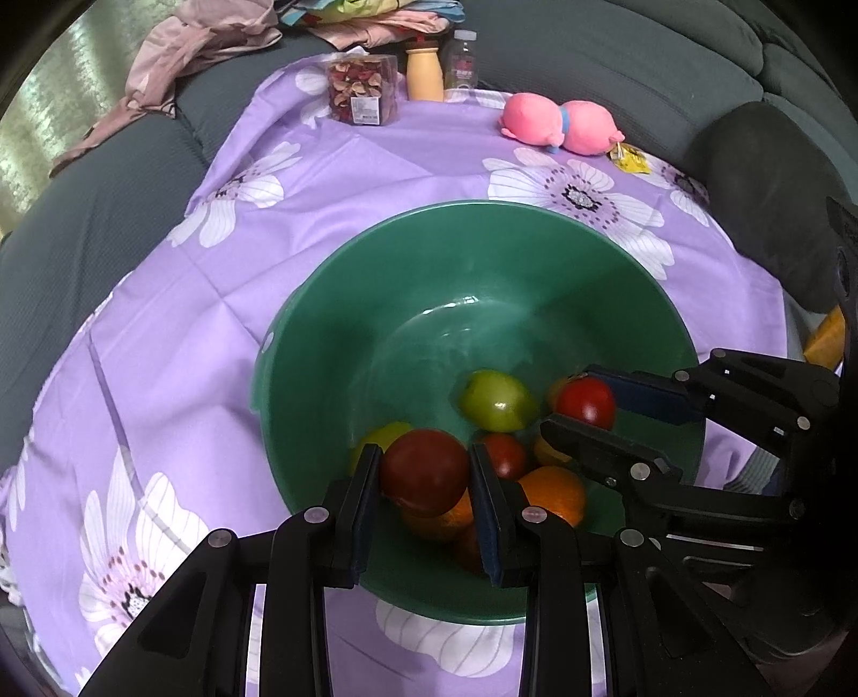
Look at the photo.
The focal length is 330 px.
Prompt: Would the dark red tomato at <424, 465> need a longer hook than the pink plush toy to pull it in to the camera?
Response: no

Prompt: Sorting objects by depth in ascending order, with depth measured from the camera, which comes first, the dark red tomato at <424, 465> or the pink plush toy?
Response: the dark red tomato

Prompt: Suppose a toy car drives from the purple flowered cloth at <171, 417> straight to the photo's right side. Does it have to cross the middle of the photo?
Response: yes

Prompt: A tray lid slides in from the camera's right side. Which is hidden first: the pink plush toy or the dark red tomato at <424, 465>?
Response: the pink plush toy

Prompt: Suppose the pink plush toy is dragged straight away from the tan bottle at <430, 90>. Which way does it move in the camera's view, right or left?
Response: right

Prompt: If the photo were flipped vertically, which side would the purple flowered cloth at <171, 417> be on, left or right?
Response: left

